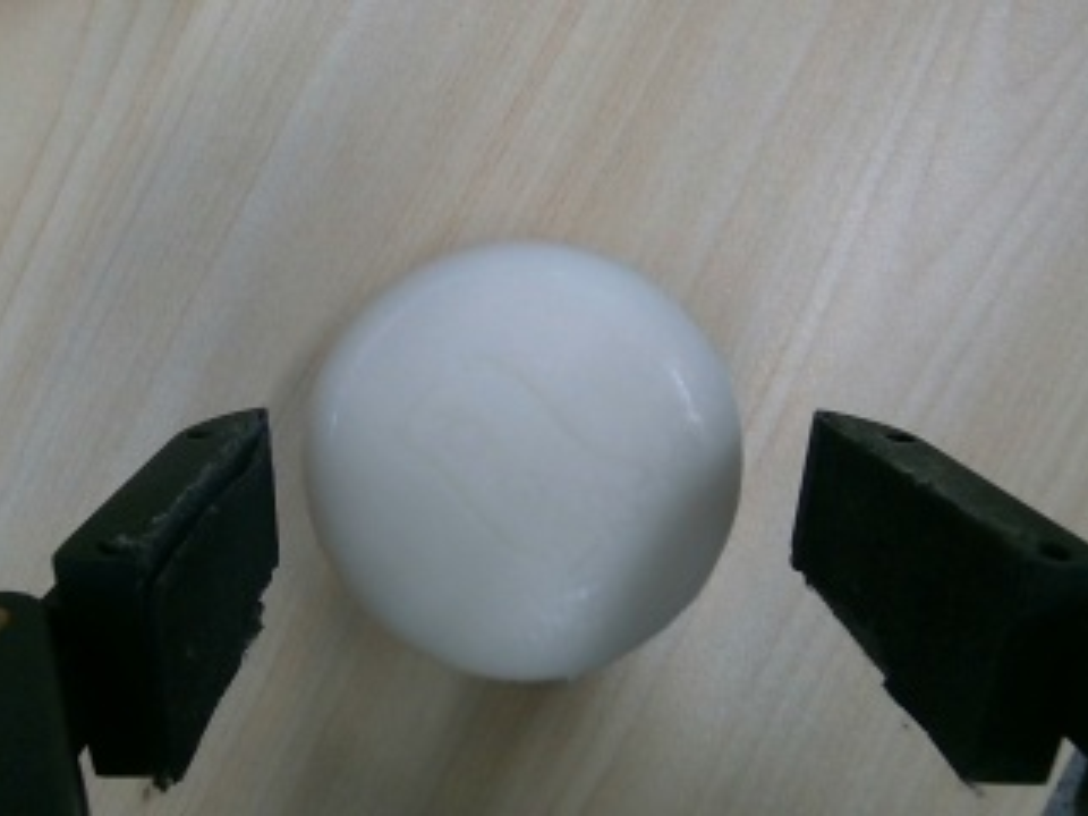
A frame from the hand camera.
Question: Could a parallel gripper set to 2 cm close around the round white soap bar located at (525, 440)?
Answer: No.

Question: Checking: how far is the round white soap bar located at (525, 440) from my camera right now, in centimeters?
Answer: 10.1 cm.

